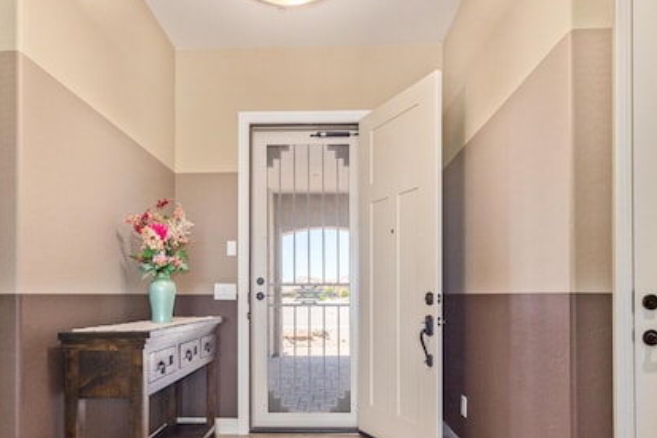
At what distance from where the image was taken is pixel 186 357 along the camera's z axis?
8.98 feet

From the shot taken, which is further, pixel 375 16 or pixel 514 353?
pixel 375 16

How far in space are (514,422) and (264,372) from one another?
1.94 m

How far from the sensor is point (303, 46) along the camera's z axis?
3.89 meters

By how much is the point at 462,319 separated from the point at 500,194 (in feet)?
3.19

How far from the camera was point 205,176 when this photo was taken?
381cm

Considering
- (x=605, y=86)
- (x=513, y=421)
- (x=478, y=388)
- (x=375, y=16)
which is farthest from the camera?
(x=375, y=16)

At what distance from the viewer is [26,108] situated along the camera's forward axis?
1973 millimetres

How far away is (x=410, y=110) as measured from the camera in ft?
10.6

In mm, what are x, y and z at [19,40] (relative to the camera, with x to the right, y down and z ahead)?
(-1151, -661, 1946)

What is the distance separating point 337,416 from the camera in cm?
369

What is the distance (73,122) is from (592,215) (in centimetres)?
216

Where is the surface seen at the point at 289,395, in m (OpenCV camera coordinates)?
(-0.29, 1.31, 3.73)

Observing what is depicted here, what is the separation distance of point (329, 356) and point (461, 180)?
158 centimetres

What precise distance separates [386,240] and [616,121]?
1.71 m

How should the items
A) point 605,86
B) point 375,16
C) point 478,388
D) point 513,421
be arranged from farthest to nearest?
point 375,16 → point 478,388 → point 513,421 → point 605,86

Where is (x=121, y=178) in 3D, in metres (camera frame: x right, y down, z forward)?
(-1.15, -0.22, 2.86)

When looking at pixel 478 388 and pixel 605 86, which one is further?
pixel 478 388

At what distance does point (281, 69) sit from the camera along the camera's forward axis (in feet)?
12.8

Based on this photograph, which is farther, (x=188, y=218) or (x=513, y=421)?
(x=188, y=218)

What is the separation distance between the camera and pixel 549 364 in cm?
198

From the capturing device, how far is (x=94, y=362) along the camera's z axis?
2.11 metres

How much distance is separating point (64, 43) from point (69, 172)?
1.81ft
